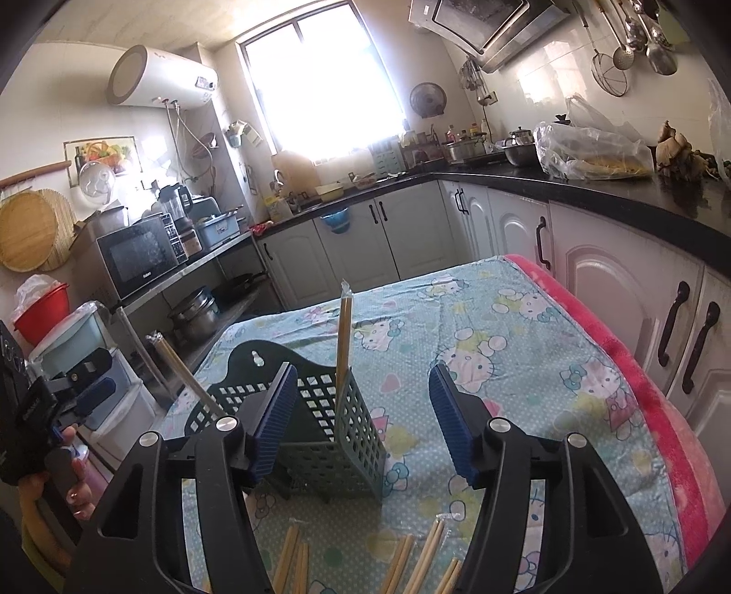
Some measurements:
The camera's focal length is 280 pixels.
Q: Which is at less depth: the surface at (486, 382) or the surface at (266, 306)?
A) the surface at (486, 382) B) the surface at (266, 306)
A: A) the surface at (486, 382)
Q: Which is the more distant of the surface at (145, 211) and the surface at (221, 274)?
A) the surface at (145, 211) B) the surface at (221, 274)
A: B) the surface at (221, 274)
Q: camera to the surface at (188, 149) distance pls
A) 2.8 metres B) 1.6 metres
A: B) 1.6 metres
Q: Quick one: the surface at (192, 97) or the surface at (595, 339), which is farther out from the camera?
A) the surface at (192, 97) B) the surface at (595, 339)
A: A) the surface at (192, 97)
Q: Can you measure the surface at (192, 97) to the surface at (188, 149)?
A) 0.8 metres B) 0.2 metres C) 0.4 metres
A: C) 0.4 metres
